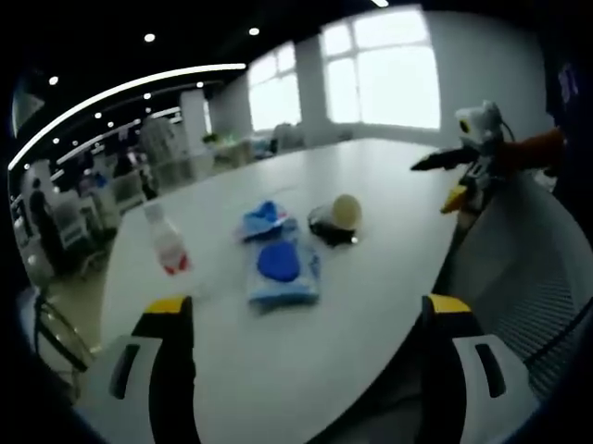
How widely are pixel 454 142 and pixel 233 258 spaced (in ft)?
8.40

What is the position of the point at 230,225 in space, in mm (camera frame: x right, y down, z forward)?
(-204, 20, 514)

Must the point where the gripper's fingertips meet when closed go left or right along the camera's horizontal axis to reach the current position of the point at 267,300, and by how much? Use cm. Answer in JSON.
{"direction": "left", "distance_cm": 5.1}

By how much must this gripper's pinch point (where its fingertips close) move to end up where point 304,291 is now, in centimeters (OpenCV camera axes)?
(0.2, 5.7, 14.9)

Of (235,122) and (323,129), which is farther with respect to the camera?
(235,122)

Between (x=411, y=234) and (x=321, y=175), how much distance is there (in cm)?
53.0

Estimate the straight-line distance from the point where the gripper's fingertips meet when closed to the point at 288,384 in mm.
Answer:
142

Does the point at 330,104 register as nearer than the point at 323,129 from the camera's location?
No

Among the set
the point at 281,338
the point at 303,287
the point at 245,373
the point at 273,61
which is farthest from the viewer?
the point at 273,61

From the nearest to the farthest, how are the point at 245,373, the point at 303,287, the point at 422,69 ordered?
1. the point at 245,373
2. the point at 303,287
3. the point at 422,69

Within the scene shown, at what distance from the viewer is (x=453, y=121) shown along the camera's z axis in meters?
1.61

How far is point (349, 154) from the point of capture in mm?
1223

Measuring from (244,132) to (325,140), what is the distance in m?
3.85

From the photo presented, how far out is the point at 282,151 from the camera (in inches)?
97.74

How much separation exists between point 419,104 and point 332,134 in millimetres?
1269

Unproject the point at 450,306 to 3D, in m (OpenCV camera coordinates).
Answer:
(0.082, 0.050, 0.079)

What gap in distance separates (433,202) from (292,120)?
3.64 meters

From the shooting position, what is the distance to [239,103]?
4448mm

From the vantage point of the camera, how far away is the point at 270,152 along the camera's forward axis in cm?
283.2

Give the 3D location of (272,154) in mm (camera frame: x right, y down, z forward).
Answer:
(-460, -916, 2731)

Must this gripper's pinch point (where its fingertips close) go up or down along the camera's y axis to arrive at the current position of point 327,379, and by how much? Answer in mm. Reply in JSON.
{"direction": "down", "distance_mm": 131}

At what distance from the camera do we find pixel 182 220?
1.882 ft

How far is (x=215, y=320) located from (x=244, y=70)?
18.059 ft

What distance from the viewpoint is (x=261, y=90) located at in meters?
3.75

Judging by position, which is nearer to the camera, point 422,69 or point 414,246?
point 414,246

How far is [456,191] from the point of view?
20.5cm

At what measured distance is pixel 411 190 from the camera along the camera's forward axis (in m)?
0.62
